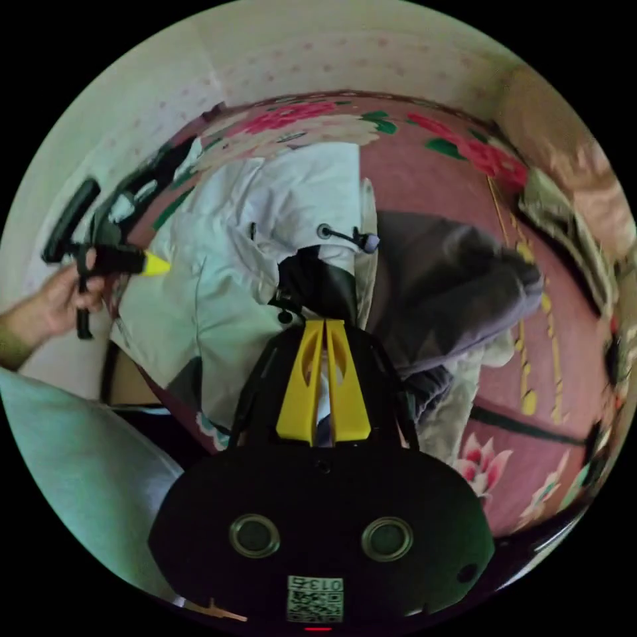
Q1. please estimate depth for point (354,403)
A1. about 3 inches

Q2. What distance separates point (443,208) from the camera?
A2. about 12 inches

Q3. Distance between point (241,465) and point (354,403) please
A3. about 2 inches

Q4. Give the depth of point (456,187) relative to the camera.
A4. about 13 inches

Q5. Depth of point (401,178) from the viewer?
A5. about 13 inches

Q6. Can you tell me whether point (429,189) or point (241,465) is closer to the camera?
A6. point (241,465)

